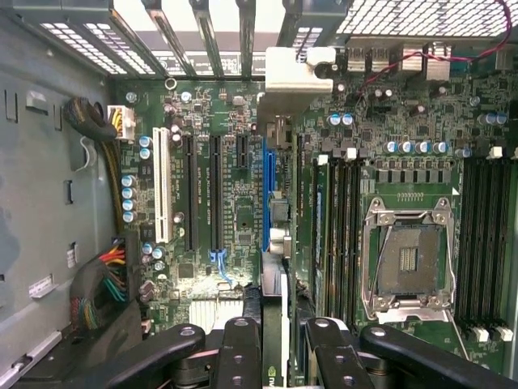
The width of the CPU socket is seven centimetres.
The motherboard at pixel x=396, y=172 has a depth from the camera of twenty-five centimetres.
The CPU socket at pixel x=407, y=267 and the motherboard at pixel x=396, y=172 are eight centimetres apart.
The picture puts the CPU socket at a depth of twenty-six centimetres.
